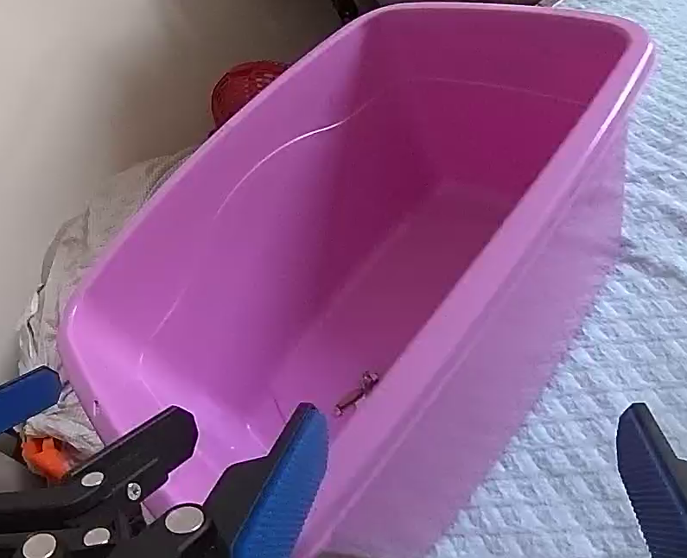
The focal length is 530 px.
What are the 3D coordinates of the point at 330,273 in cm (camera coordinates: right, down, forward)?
(-1.1, -0.5, 46.4)

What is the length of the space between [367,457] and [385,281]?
0.991 ft

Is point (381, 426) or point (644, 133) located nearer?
point (381, 426)

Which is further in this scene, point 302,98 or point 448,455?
point 302,98

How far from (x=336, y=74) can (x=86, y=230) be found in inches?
31.77

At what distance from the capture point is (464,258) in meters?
0.441

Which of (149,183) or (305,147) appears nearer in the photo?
(305,147)

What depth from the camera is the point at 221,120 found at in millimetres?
1172

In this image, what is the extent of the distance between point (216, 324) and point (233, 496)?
12.58 inches

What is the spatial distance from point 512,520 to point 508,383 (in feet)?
0.328

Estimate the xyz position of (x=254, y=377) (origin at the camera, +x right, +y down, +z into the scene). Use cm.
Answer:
(-7.7, 8.0, 43.8)

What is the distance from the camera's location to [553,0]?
71.0cm

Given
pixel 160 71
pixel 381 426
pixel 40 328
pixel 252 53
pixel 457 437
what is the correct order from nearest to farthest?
pixel 381 426
pixel 457 437
pixel 40 328
pixel 160 71
pixel 252 53

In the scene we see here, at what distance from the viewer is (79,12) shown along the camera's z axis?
97.9cm

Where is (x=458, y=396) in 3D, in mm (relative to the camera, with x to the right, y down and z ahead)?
(50, 52, 226)

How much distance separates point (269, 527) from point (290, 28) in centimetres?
138.7

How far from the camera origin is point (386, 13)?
39.1 cm

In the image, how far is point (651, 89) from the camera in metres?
0.477

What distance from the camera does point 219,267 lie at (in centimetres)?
39.2

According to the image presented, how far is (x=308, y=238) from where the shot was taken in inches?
17.28

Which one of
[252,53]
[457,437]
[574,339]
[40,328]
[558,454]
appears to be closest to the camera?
[457,437]

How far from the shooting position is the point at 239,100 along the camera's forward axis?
3.572ft

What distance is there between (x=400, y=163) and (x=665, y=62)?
13.35 inches
